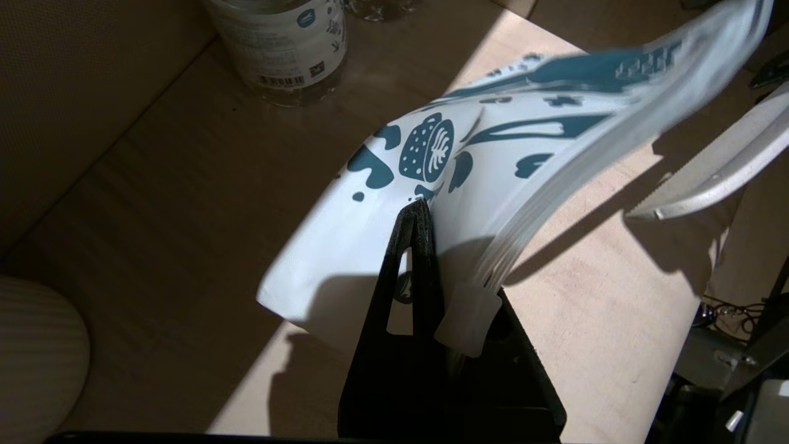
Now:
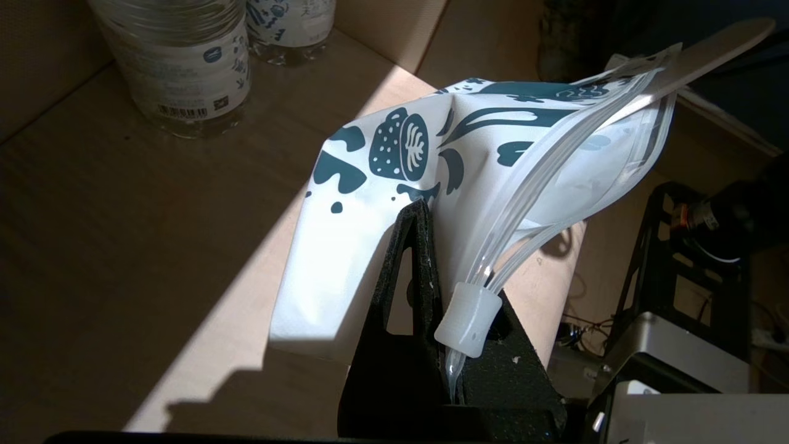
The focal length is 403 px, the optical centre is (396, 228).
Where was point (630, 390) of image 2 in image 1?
[782, 391]
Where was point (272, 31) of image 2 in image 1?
out of view
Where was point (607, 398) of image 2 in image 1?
[748, 396]
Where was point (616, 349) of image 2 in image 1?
[766, 341]
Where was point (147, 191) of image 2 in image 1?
[252, 162]
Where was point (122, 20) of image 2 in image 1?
out of view
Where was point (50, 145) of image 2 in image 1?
[171, 120]
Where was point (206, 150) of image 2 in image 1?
[305, 119]
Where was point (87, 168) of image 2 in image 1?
[201, 141]
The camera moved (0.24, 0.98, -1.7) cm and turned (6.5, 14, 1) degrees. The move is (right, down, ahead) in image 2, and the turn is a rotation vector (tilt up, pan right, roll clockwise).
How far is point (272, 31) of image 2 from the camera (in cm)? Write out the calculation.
In image 1: out of view, so can't triangulate
Depth ≈ 26.0 cm
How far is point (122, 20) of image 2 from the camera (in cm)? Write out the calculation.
In image 1: out of view, so can't triangulate
Depth ≈ 17.3 cm
